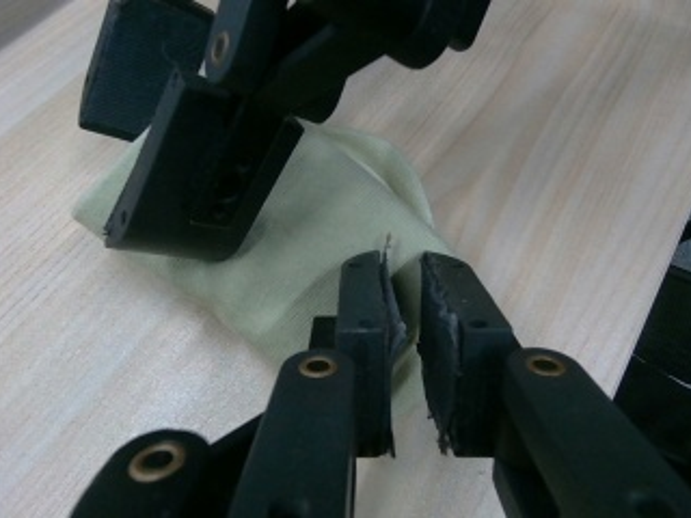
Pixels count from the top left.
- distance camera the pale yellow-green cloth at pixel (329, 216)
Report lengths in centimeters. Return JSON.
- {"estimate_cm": 10.9}
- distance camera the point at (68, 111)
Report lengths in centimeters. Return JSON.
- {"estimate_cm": 15.5}
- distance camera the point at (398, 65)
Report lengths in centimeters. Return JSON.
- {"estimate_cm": 16.5}
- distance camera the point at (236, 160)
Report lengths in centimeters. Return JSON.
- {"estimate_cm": 10.1}
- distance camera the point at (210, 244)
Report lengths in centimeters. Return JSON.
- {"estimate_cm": 11.3}
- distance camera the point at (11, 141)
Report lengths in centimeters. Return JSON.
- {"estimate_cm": 15.0}
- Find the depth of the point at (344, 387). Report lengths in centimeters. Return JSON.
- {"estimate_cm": 6.3}
